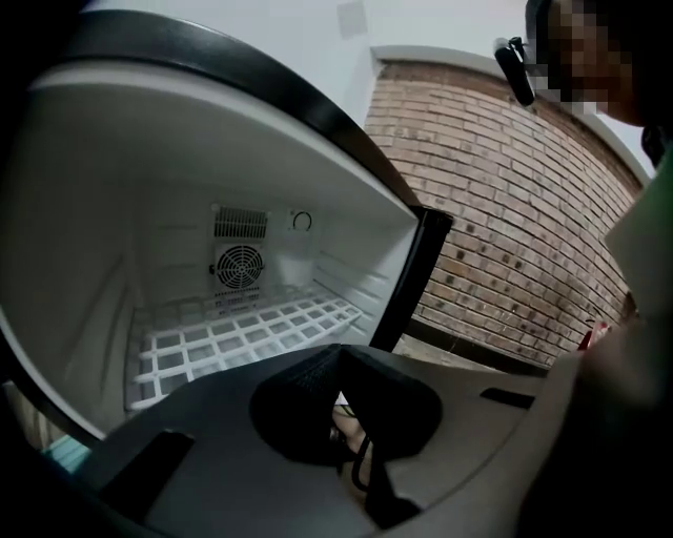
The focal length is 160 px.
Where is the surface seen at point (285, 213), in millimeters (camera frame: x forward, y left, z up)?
(276, 98, 101)

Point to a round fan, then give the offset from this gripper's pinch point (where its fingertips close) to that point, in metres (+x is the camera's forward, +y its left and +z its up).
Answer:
[240,266], offset (0.131, 0.172, 0.057)

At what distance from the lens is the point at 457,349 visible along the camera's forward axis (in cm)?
59.5

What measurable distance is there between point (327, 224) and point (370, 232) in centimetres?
10.5

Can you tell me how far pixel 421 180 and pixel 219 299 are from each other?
0.774 meters

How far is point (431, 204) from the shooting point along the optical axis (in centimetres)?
57.7

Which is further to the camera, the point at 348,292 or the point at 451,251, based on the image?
the point at 451,251

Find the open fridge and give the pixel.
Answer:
(96,211)

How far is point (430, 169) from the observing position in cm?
54.9

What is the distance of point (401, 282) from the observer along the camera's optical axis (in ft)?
0.880

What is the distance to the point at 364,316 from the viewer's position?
11.69 inches

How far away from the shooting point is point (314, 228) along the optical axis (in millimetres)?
341

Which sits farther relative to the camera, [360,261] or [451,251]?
[451,251]

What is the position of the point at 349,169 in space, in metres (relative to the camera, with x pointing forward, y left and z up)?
(0.089, -0.007, 0.061)

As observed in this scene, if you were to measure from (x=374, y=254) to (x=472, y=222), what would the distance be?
0.558 m

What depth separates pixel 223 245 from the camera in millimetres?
211

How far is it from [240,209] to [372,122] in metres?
0.802

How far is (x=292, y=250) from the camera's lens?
0.318 m
